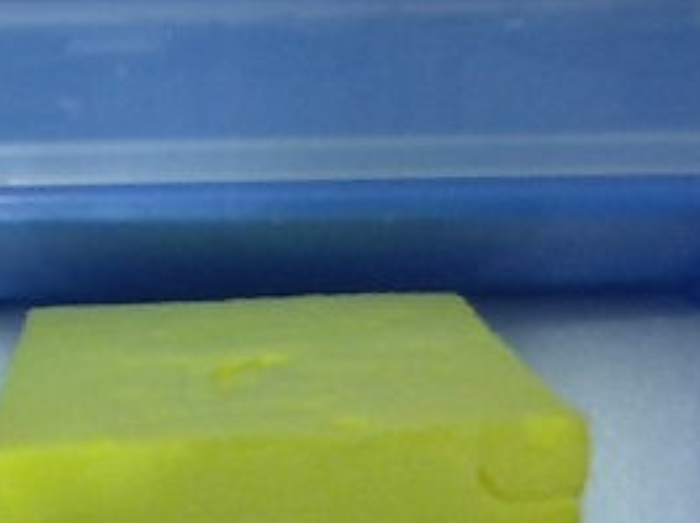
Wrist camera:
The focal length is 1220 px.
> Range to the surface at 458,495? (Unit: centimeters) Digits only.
12.8
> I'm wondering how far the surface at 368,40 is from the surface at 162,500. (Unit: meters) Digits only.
0.078
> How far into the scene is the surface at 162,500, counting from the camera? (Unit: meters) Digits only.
0.124
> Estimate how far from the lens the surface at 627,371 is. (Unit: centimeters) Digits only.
21.0
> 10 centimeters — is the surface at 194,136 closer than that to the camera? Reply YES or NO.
NO
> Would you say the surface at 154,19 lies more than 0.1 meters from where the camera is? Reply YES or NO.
YES
